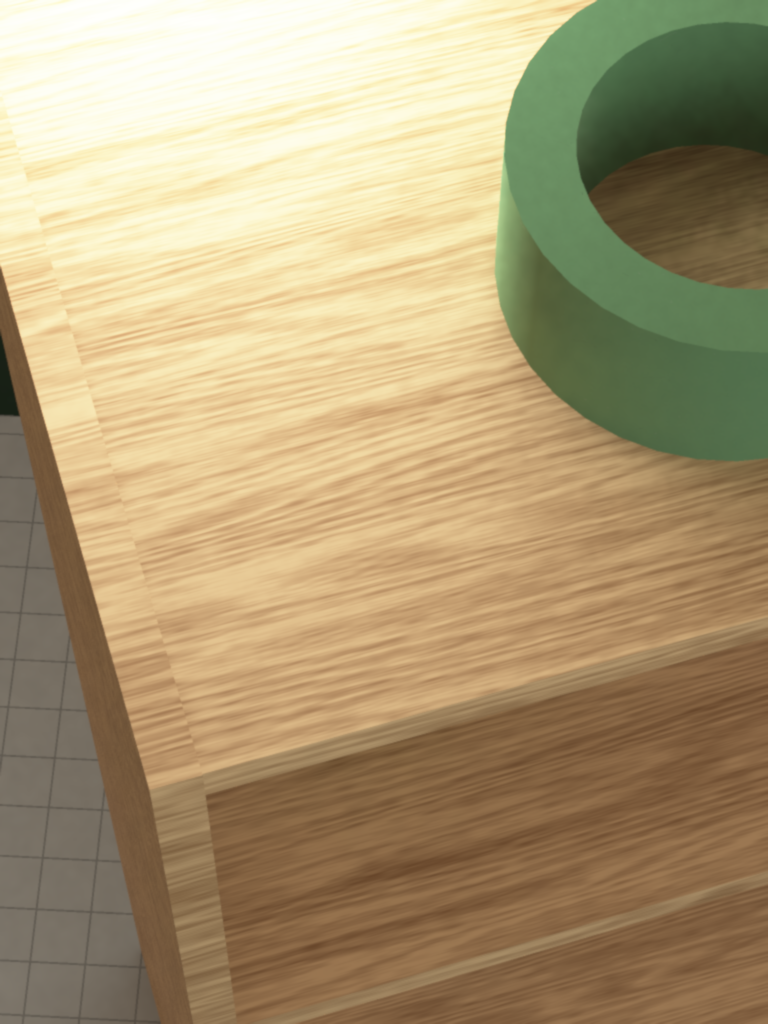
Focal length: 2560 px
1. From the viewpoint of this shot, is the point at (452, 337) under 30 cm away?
no
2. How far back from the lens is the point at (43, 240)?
63.4 cm
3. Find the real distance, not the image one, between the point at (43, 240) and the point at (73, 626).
27.8 cm
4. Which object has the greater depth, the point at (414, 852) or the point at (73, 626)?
the point at (73, 626)
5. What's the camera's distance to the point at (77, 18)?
66.8 cm
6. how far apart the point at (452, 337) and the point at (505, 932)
20.4 cm
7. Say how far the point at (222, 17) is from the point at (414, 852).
24.9 cm
